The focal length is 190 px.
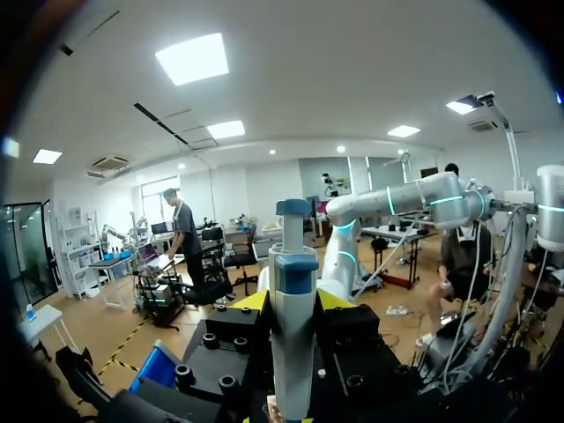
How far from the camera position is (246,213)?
5191mm

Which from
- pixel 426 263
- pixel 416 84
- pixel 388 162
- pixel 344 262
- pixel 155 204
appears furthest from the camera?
pixel 388 162

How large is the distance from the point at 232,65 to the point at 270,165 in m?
3.991

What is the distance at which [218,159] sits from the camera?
13.906 feet

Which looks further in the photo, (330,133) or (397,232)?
(330,133)

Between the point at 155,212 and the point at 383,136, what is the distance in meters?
6.848

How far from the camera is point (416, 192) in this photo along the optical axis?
1.643ft

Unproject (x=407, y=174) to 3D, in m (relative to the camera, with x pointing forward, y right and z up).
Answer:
(5.571, 4.128, 1.620)

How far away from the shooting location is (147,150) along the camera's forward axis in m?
2.587

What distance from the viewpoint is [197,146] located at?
129.70 inches

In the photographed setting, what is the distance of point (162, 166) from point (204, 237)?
2.576 metres

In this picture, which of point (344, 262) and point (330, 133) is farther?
point (330, 133)

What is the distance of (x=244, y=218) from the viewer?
417.5cm

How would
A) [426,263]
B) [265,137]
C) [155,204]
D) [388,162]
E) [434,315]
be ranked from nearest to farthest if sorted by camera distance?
1. [434,315]
2. [426,263]
3. [265,137]
4. [155,204]
5. [388,162]

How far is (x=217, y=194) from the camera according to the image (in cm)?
499.8

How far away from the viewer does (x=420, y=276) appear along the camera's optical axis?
225.6cm

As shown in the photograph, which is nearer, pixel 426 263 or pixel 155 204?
pixel 426 263

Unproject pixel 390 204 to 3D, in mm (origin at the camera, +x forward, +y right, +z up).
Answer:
(560, 332, 52)

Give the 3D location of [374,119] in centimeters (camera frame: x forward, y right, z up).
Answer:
(290.2, 158.3, 191.1)

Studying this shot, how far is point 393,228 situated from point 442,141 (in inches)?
159.50

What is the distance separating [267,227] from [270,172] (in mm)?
2042

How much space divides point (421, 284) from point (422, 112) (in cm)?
287.3

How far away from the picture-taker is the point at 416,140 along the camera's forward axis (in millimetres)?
3997
